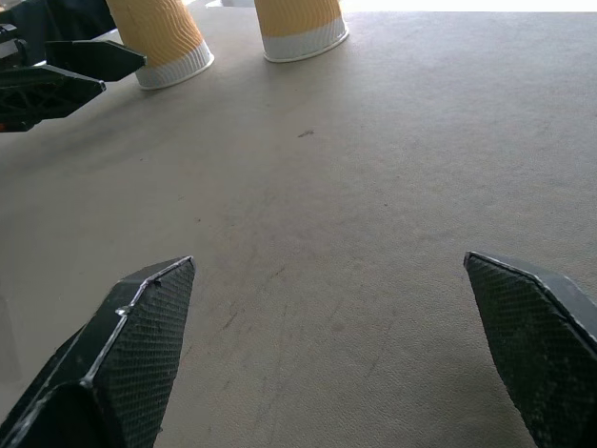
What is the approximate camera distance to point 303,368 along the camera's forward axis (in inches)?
4.49

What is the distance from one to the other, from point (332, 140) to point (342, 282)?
0.092m

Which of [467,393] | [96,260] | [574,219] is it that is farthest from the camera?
[96,260]

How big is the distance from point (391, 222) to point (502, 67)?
123mm

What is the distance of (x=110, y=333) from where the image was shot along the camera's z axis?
2.48 inches

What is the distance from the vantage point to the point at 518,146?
0.157 metres

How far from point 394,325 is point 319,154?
0.337ft

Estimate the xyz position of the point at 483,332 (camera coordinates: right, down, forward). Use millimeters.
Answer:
(51, 30, 105)

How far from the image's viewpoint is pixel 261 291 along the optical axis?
0.140 m

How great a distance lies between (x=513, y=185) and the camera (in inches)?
5.60

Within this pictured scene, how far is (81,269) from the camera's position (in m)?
0.179

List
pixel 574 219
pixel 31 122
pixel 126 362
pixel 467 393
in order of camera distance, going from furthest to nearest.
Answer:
pixel 31 122 > pixel 574 219 > pixel 467 393 > pixel 126 362

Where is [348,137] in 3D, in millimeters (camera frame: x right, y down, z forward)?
(26, -44, 197)

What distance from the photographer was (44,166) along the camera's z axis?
0.282 meters

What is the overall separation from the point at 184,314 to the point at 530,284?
0.246ft

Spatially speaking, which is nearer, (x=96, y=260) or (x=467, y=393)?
(x=467, y=393)

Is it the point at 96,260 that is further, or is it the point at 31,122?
the point at 31,122

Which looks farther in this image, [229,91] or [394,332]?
[229,91]

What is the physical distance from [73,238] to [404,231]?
168 mm

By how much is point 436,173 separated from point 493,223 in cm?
3.5

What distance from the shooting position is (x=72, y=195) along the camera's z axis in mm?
234

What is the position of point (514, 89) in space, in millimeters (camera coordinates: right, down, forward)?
(105, -66, 186)

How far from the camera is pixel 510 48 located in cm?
21.4
